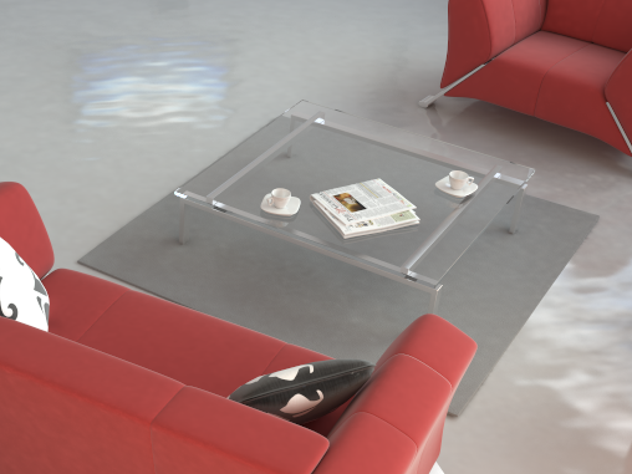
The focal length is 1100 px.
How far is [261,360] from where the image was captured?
11.4 feet

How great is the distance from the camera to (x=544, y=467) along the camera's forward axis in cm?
378

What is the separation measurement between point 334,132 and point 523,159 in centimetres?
111

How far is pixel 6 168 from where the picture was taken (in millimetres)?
5160

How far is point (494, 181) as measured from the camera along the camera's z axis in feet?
15.9

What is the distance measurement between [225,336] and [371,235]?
1014 mm

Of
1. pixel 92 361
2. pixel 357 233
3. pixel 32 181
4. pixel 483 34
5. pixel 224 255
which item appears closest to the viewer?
pixel 92 361

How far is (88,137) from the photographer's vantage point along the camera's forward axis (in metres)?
5.50

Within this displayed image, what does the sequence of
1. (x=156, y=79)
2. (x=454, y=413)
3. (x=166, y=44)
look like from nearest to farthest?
(x=454, y=413) → (x=156, y=79) → (x=166, y=44)

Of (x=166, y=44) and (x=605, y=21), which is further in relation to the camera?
(x=166, y=44)

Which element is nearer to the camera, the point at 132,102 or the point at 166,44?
the point at 132,102

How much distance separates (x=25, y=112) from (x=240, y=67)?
1.32 m

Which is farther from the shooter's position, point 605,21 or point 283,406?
point 605,21

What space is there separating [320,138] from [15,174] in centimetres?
144

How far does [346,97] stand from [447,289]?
1839 millimetres

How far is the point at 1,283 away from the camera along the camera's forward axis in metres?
3.29

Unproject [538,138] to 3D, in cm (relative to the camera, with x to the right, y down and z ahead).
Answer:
(113, -50, 591)

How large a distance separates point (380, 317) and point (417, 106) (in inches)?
79.3

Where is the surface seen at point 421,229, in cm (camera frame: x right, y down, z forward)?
(41, -3, 446)

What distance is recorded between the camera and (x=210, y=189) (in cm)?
458

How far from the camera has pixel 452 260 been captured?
4284 mm

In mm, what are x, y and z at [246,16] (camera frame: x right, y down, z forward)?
(-439, -1379, 7037)

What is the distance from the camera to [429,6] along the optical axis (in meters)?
7.42
